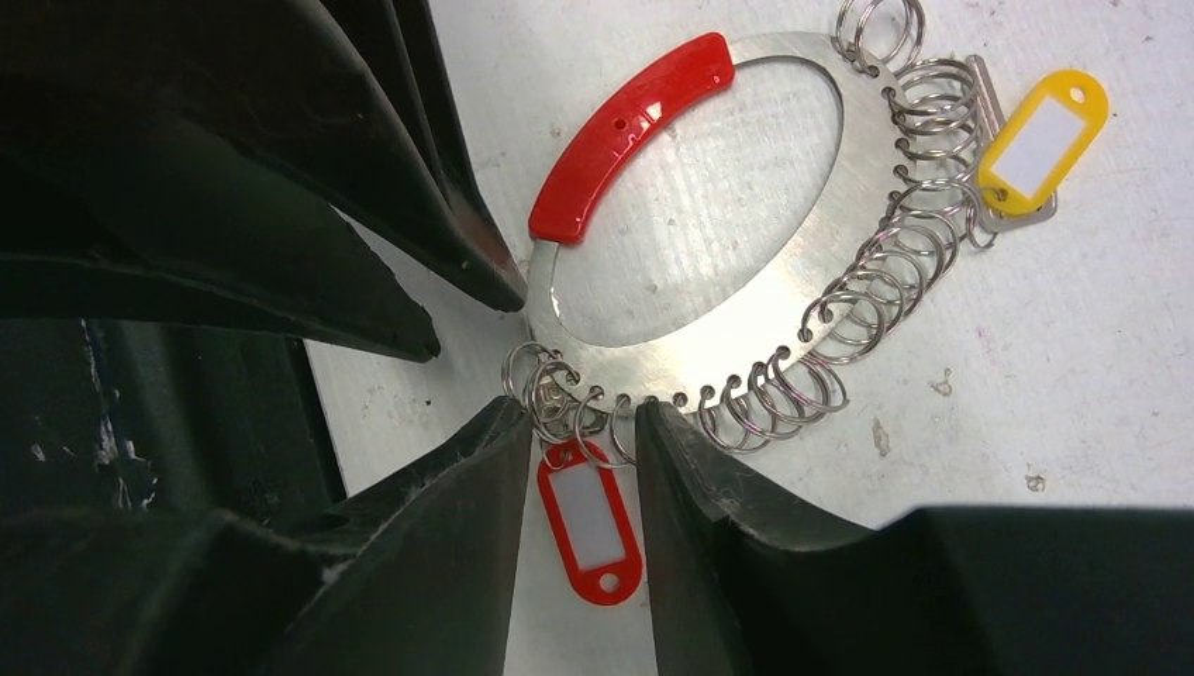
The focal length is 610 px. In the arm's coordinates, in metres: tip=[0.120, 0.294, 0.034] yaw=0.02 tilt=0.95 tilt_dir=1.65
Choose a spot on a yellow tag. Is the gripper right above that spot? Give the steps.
Yellow tag: at (1042, 141)
Where the gripper would land: (590, 407)
Error right in the picture ~ 0.133 m
Error up in the picture ~ 0.077 m
Picture right, in the arm's axes = (cos(yaw), sin(yaw)) = (cos(0.02), sin(0.02)) = (1.000, 0.020)
Picture up, in the arm's axes = (-sin(yaw), cos(yaw)) = (-0.020, 1.000)
Move = error right * picture right + error up * picture up = 0.133 * (1.000, 0.020) + 0.077 * (-0.020, 1.000) = (0.131, 0.080) m
Goal = tip + move = (0.120, 0.294) + (0.131, 0.080) = (0.251, 0.374) m
Distance to move = sqrt(0.131**2 + 0.080**2) = 0.153 m
Lined up (within 0.02 m)? 0.153 >= 0.02, so no
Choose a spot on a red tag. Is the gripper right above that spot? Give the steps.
Red tag: at (577, 486)
Where the gripper would land: (590, 407)
Error right in the picture ~ -0.003 m
Error up in the picture ~ -0.023 m
Picture right, in the arm's axes = (cos(yaw), sin(yaw)) = (cos(0.02), sin(0.02)) = (1.000, 0.020)
Picture up, in the arm's axes = (-sin(yaw), cos(yaw)) = (-0.020, 1.000)
Move = error right * picture right + error up * picture up = -0.003 * (1.000, 0.020) + (-0.023) * (-0.020, 1.000) = (-0.003, -0.023) m
Goal = tip + move = (0.120, 0.294) + (-0.003, -0.023) = (0.117, 0.271) m
Distance to move = sqrt((-0.003)**2 + (-0.023)**2) = 0.023 m
Lined up (within 0.02 m)? 0.023 >= 0.02, so no
